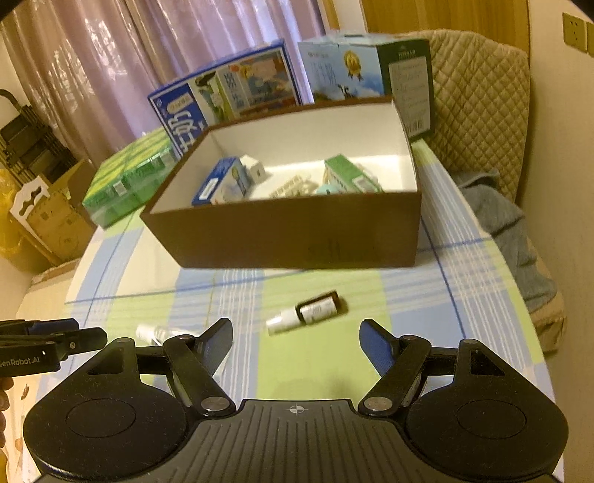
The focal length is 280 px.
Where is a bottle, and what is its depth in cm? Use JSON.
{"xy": [308, 312], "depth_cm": 29.3}
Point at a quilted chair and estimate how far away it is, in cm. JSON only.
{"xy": [479, 104], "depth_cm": 51.0}
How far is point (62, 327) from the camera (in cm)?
19.3
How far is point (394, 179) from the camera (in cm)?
42.2
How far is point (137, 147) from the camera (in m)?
0.613
